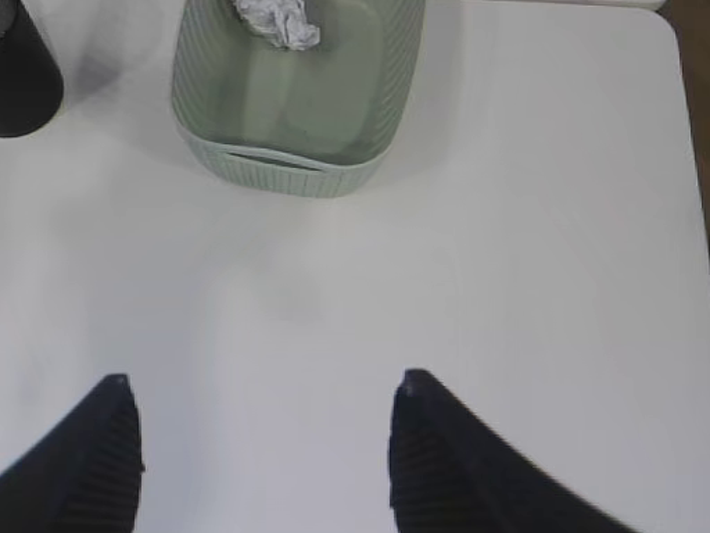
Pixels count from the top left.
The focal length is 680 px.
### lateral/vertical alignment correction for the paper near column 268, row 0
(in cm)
right by 1.2 cm, up by 3.2 cm

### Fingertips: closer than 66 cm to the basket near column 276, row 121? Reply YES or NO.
YES

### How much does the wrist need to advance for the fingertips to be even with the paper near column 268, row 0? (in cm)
roughly 42.2 cm

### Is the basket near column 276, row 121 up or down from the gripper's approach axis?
down

